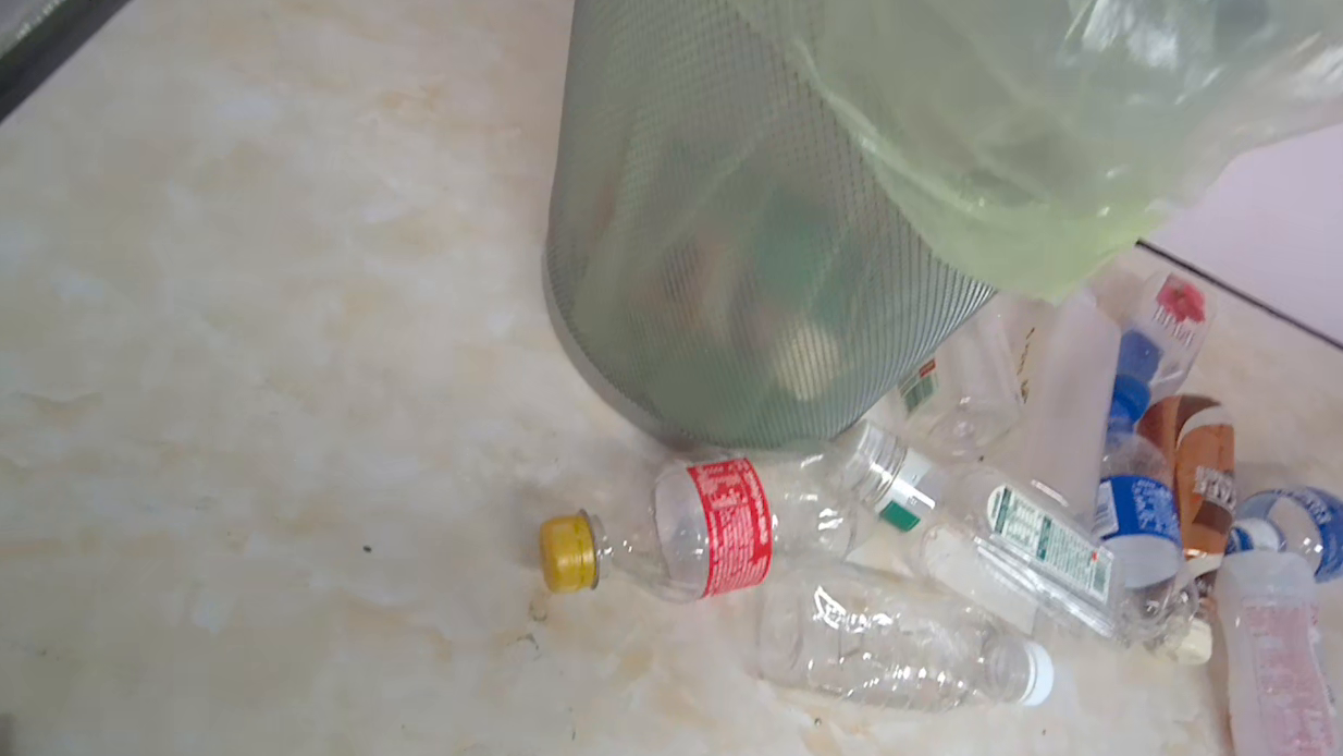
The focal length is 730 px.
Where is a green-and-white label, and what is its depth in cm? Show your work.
Location: (1032, 531)
Endpoints: (987, 501), (1109, 581)
Size in pixels = √((1109 - 987)² + (581 - 501)²) = 146 px
Actual size ≈ 7.6 cm
Distance from the camera = focal length · actual size / size in pixels = 730 · 7.6 / 146 = 38.0 cm
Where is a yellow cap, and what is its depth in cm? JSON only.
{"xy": [568, 531], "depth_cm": 30.7}
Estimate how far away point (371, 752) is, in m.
0.283
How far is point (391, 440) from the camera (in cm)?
34.0
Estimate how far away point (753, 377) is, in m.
0.327
